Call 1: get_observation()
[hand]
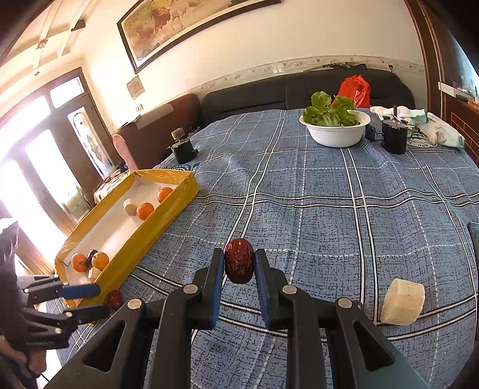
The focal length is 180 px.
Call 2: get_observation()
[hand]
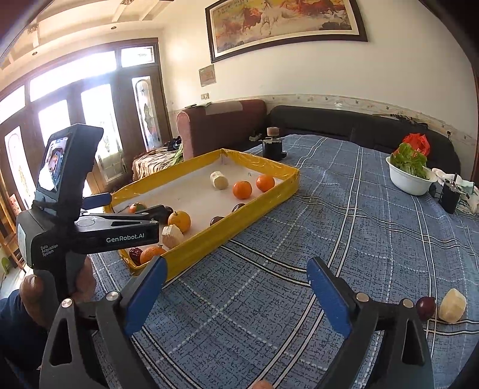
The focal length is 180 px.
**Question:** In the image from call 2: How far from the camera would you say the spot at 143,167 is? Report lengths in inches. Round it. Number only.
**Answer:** 85

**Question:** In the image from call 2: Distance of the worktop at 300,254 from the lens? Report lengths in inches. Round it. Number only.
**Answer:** 8

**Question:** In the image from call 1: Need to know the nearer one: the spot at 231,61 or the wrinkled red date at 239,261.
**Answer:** wrinkled red date at 239,261

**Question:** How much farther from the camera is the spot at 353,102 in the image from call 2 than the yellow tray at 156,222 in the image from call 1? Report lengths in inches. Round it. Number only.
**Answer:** 37

